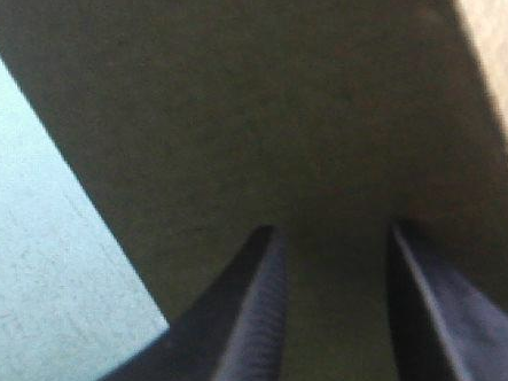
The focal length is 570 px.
* **the board seen at (267, 41) lateral position vs fingertips (millimetres):** 14 left
* **forward reach from the fingertips to the board seen at (267, 41) (millimetres):** 7
